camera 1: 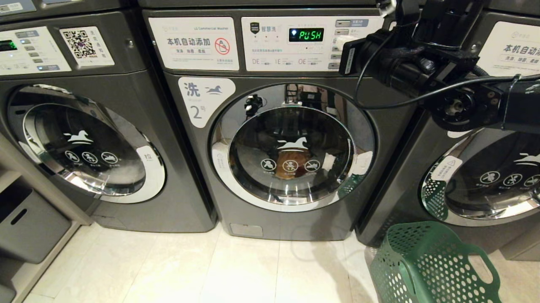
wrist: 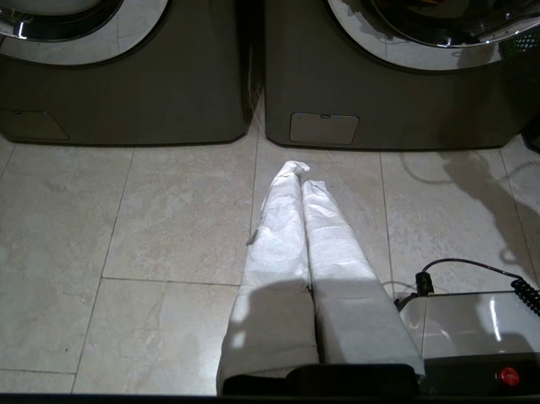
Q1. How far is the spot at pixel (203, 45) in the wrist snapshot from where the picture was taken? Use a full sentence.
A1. The camera is separated from the spot at pixel (203, 45) in the wrist snapshot by 0.759 m.

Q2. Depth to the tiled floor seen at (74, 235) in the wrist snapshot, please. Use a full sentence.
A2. Seen from the camera, the tiled floor seen at (74, 235) in the wrist snapshot lies at a depth of 0.968 m.

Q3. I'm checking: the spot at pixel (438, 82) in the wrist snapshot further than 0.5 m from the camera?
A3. yes

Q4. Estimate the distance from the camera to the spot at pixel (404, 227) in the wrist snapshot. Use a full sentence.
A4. The camera is separated from the spot at pixel (404, 227) in the wrist snapshot by 0.954 m.

